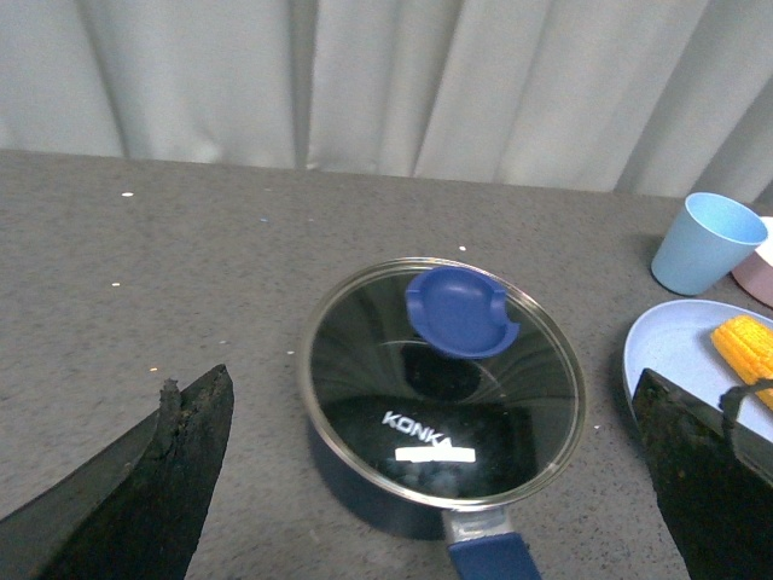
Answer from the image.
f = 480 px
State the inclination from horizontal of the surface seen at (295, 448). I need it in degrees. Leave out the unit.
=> 0
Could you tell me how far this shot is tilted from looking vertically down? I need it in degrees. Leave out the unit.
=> 45
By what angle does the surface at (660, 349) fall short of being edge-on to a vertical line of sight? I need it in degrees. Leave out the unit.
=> 78
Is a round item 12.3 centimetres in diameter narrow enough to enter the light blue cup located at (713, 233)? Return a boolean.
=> False
